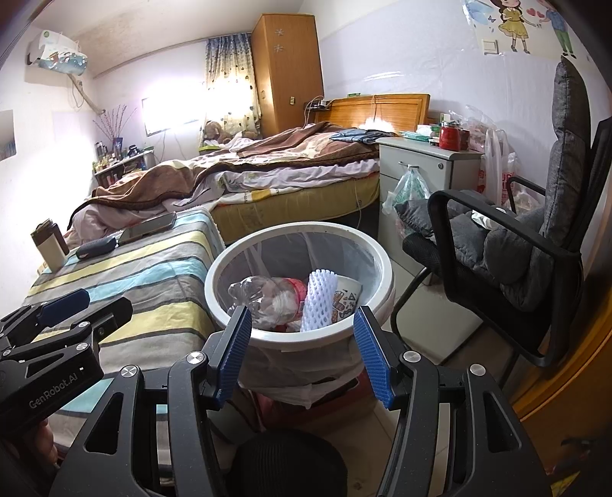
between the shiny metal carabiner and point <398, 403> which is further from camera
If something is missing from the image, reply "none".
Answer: none
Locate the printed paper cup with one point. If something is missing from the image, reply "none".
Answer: <346, 297>
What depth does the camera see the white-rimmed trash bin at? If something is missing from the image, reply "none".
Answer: 27.8 cm
